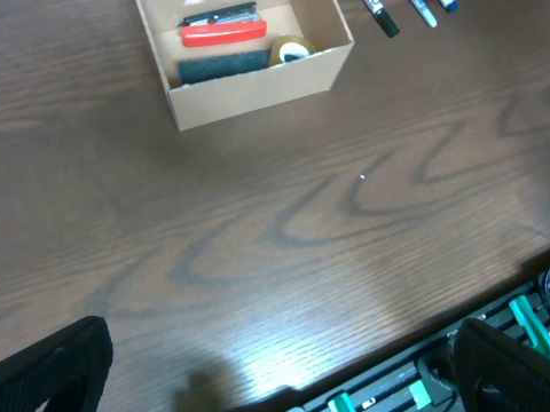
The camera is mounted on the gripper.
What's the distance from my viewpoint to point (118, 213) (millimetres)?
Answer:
407
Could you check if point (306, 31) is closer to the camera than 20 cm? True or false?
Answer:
False
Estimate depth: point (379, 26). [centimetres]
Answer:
49.2
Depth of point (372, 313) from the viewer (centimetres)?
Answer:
41.8
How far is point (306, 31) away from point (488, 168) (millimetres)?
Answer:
289
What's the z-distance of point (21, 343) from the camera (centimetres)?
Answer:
37.1
